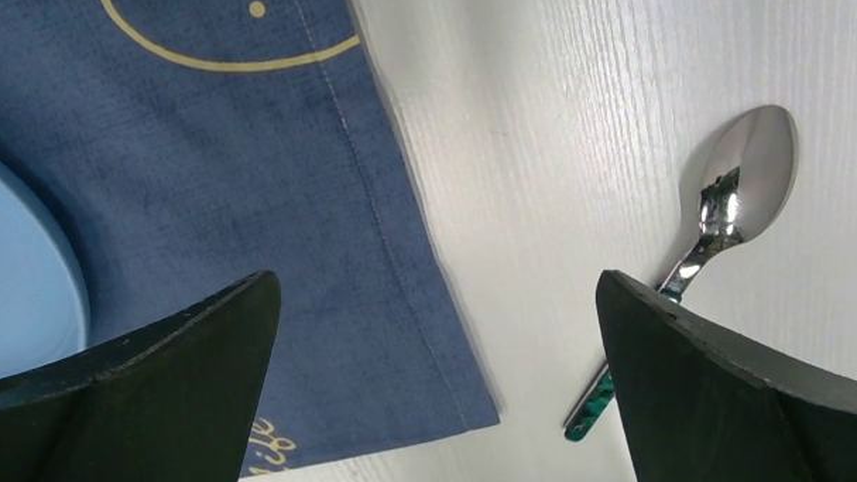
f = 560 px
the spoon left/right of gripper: right
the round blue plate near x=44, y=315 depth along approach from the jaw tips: 6.4cm
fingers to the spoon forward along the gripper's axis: 9.0cm
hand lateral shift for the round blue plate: left: 21.6cm
